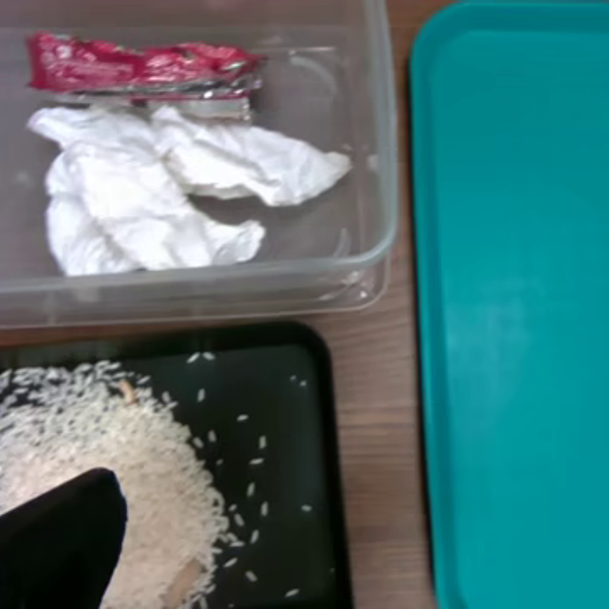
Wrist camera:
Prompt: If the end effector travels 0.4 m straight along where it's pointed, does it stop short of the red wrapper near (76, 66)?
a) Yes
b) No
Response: b) No

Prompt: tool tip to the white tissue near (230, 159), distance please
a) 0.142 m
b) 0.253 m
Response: b) 0.253 m

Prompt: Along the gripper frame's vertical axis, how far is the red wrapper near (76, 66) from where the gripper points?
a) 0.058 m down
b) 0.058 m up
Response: b) 0.058 m up

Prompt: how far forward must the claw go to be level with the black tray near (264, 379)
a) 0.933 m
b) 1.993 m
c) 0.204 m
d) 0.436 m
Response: c) 0.204 m

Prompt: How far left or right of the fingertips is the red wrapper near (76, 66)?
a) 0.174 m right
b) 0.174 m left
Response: b) 0.174 m left

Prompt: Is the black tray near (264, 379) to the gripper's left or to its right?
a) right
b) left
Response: b) left

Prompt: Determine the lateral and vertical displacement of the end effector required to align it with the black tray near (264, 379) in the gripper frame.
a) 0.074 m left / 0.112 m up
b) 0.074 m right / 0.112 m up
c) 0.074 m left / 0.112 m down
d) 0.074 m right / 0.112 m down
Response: c) 0.074 m left / 0.112 m down

